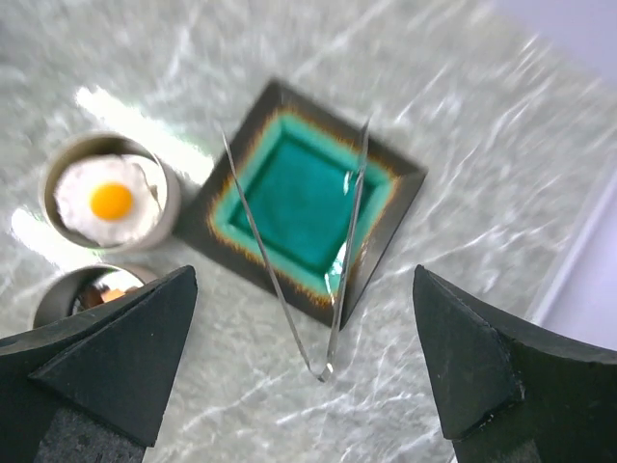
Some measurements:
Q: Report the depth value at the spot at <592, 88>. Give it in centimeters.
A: about 47.9 cm
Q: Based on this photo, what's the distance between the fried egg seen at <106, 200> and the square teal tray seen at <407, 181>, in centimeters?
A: about 31.5 cm
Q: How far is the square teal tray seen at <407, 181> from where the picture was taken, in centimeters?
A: about 42.7 cm
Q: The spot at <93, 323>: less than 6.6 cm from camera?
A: nope
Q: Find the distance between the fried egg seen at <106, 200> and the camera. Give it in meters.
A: about 0.369 m
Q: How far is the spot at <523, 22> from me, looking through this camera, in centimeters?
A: about 47.1 cm
